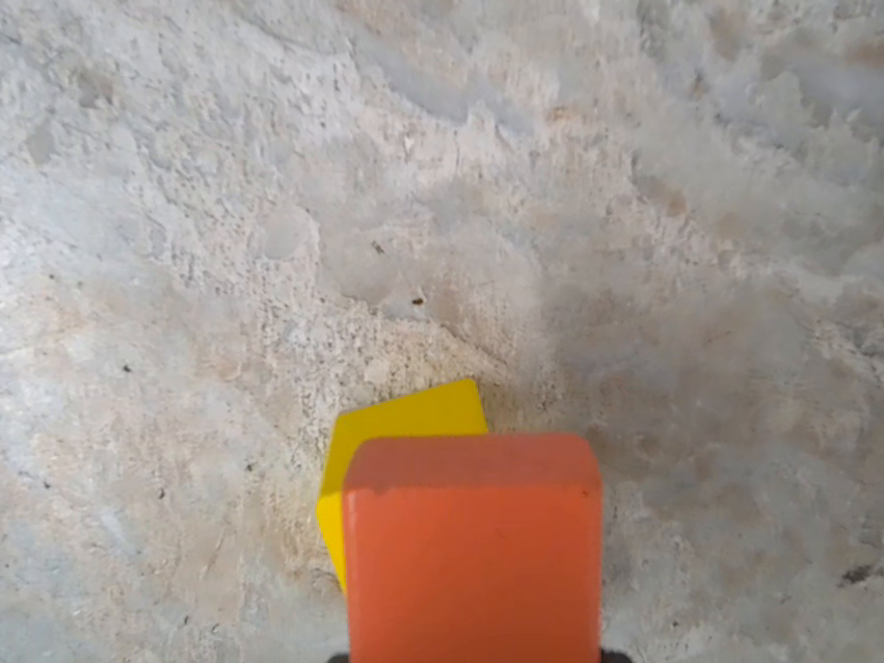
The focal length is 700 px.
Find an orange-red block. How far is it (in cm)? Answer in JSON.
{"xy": [476, 515], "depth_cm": 7.9}
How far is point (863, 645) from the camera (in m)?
0.17
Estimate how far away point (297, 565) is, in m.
0.15
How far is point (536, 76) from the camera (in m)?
0.13
